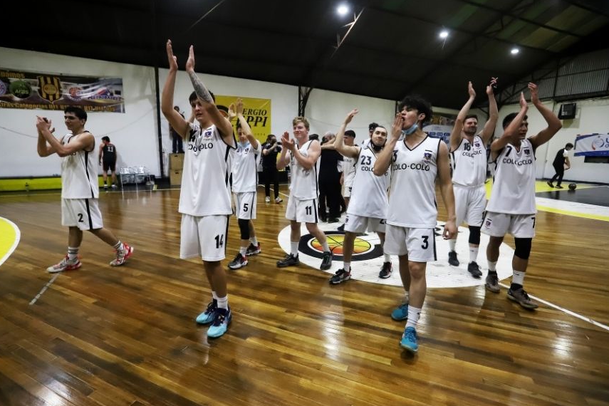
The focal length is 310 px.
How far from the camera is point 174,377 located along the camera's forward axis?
2.03 metres

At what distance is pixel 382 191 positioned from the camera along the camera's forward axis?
3364 mm

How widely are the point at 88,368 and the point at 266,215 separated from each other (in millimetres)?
5315

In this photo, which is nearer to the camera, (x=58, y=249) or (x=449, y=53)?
(x=58, y=249)

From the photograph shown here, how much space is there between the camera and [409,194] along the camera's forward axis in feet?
7.99

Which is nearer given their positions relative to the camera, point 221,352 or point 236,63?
point 221,352

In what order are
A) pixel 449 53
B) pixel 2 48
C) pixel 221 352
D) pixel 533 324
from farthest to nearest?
pixel 449 53 > pixel 2 48 > pixel 533 324 > pixel 221 352

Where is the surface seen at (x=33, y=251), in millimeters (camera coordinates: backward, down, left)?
(-4495, 720, 3995)

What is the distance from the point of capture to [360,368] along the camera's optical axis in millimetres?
2162

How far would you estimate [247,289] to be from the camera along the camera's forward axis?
342 cm

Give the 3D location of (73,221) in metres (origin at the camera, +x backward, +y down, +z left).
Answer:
(-3.71, 0.22, 2.80)

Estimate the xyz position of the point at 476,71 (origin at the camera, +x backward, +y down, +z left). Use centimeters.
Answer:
(-1708, -721, -945)

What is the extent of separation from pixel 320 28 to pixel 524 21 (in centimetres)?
933

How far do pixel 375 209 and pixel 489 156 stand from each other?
4.58ft

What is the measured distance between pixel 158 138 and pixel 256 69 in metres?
5.22

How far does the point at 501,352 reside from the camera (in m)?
2.38

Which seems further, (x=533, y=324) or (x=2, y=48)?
(x=2, y=48)

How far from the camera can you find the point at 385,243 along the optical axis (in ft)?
8.45

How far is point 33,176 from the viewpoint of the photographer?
1076cm

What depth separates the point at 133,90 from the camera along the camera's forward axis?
12097 millimetres

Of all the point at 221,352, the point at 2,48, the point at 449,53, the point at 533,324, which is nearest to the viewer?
the point at 221,352

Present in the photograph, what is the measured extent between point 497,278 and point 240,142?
365 cm

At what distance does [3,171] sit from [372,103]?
659 inches
